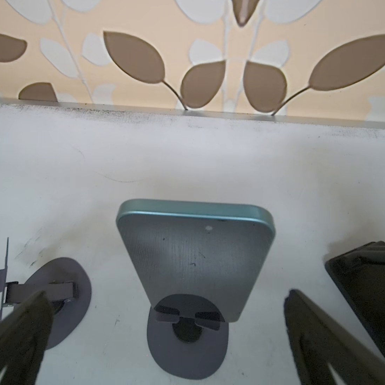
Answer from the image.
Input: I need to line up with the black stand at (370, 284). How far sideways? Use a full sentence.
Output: The left/right displacement of the black stand at (370, 284) relative to the tool tip is 21.3 cm right.
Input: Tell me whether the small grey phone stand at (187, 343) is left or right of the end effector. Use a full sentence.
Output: The small grey phone stand at (187, 343) is positioned to the gripper's right.
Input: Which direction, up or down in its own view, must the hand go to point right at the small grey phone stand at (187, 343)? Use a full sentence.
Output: Seen from the hand camera, aiming at the small grey phone stand at (187, 343) calls for a shift down.
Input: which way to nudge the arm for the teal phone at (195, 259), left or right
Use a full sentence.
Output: For alignment with the teal phone at (195, 259), the direction of travel is right.
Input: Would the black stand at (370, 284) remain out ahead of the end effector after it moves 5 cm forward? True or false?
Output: true
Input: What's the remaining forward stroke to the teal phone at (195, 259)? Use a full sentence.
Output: In the gripper's forward direction, the gap from the tips to the teal phone at (195, 259) measures 2.9 cm.
